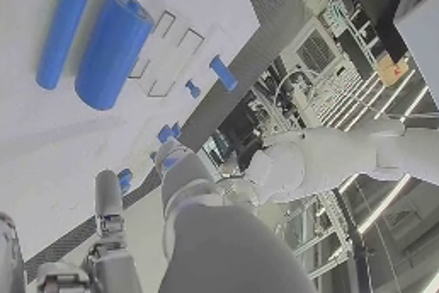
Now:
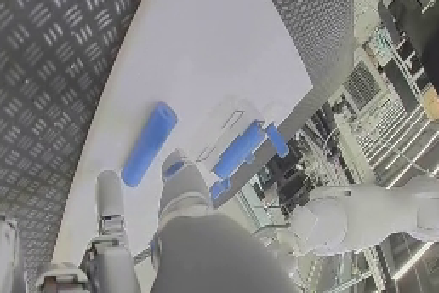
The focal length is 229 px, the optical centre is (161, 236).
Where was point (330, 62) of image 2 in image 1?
[278, 2]
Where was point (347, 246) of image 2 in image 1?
[306, 190]
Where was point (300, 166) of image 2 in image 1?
[257, 131]
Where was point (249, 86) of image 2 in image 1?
out of view
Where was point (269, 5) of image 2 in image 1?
out of view
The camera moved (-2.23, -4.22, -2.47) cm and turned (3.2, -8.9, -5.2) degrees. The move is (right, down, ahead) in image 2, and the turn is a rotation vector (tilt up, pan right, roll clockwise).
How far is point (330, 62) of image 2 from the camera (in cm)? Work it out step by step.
Same point in image 1: (278, 2)
Lens distortion: too large to triangulate
Depth by eye ≈ 28.1 cm
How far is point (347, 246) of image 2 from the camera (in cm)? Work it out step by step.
Same point in image 1: (306, 190)
Lens distortion: too large to triangulate
Depth by eye ≈ 36.8 cm
